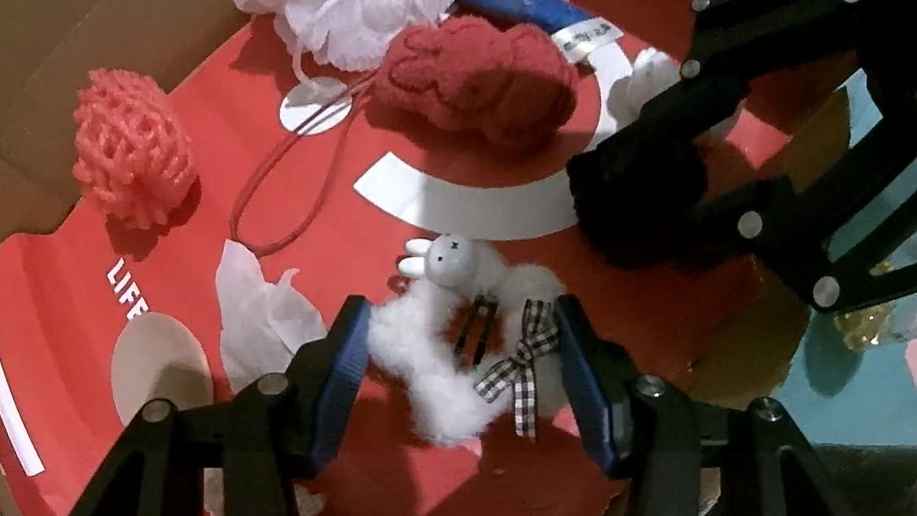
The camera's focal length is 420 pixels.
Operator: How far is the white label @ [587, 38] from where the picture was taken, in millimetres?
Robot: 143 mm
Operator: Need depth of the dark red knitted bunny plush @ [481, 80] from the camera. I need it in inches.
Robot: 5.1 in
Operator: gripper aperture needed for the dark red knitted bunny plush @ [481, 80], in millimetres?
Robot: 38 mm
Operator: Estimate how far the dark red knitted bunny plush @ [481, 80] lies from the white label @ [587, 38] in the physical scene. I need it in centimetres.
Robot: 4.8 cm
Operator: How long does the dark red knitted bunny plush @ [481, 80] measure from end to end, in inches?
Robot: 2.7 in
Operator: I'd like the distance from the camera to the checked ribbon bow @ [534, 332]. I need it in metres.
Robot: 0.102 m
